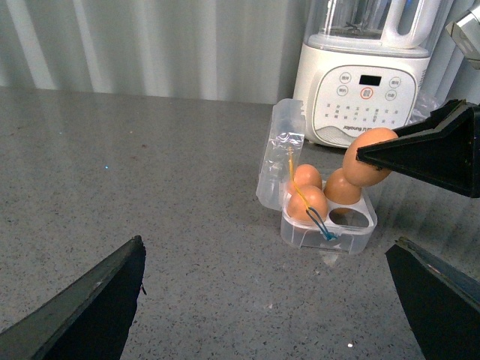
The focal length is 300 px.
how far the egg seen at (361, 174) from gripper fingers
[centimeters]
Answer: 21.2
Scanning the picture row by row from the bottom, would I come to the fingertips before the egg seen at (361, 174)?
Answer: yes
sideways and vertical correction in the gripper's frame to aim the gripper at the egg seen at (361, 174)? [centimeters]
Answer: right 10.6, down 6.4
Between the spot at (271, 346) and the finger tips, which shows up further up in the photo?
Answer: the finger tips
